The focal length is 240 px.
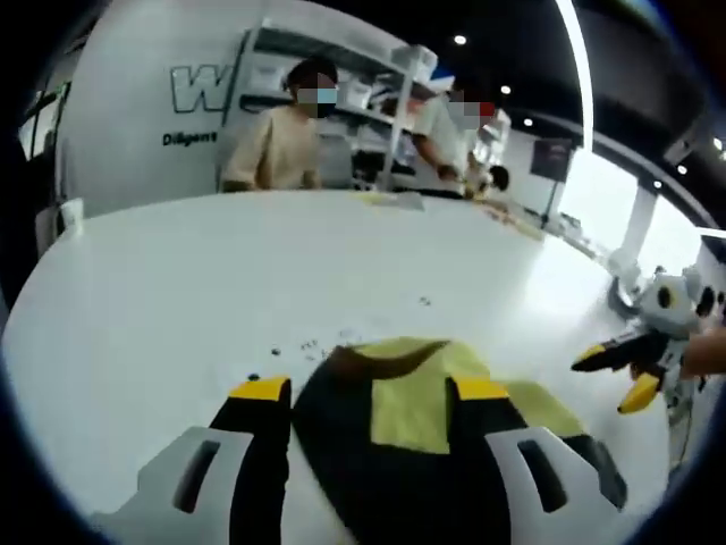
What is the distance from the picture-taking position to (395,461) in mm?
125

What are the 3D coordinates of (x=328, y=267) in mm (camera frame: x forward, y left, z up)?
(359, 61, 9)

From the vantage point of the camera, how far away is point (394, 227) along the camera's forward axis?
1.943 feet

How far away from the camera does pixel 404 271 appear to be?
0.395 m

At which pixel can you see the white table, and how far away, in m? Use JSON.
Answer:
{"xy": [170, 283], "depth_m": 0.238}

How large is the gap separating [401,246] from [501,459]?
1.503 feet

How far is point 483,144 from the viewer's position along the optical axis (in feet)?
11.361

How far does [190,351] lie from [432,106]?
5.342 ft

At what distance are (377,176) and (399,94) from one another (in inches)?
35.32

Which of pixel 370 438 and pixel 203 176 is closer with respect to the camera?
pixel 370 438

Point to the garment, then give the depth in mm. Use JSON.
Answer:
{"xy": [421, 454], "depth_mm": 130}

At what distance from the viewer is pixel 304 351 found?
0.703 feet

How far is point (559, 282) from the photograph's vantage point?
1.841 feet

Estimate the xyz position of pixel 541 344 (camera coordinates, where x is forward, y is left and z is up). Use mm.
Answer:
(288, -264, -109)

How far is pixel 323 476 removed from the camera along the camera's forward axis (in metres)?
0.113

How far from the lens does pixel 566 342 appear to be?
0.303m

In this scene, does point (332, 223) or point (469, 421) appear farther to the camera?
point (332, 223)

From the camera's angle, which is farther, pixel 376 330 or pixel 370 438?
pixel 376 330

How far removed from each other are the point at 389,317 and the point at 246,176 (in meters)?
0.891
